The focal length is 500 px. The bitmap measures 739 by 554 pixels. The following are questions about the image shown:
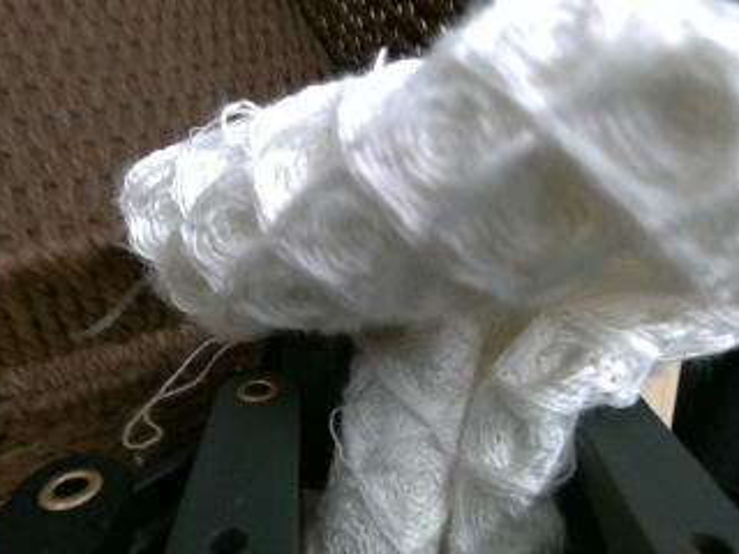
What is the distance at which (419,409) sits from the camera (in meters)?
0.069

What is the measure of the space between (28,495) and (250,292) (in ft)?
0.113

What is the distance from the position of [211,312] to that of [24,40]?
303 mm

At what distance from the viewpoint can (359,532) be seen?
0.226 feet

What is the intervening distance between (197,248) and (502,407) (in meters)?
0.044

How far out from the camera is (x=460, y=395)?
0.068 metres

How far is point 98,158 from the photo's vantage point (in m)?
0.237

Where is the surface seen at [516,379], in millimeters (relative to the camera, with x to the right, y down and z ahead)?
(19, 13, 64)

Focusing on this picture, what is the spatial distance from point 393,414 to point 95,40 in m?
0.308

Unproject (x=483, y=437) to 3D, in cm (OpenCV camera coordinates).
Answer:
(1.5, 2.1, 6.7)

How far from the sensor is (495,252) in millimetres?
54

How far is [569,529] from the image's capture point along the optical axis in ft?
0.223

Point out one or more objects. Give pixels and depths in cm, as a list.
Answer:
- white cloth (465, 266): 5.4 cm

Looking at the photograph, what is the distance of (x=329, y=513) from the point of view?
0.071 m

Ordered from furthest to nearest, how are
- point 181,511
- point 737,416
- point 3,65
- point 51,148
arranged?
point 737,416
point 3,65
point 51,148
point 181,511

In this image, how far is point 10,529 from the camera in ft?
0.168

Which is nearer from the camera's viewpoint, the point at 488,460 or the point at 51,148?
the point at 488,460

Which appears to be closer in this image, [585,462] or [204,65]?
[585,462]
